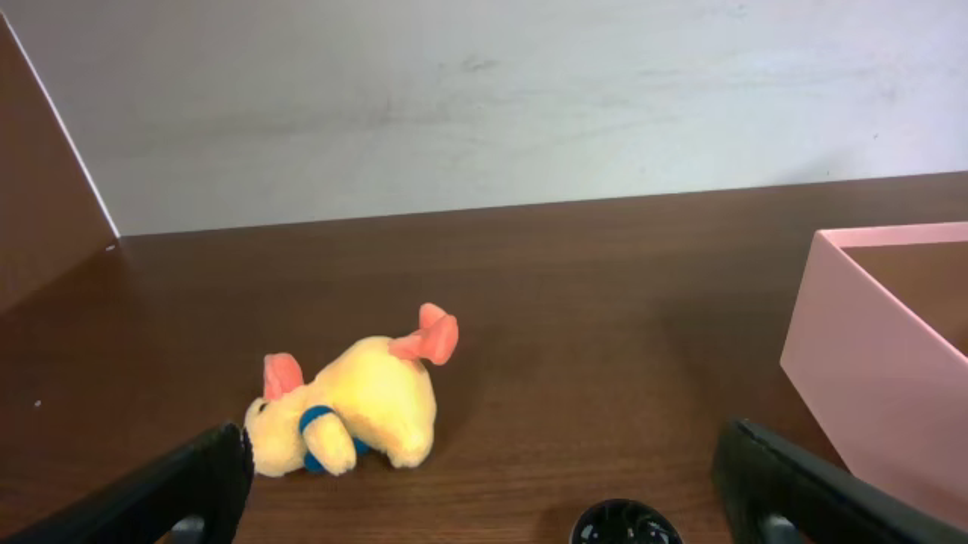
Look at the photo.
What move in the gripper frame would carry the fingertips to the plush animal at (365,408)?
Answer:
Left: 6.9 cm; down: 12.2 cm; forward: 14.9 cm.
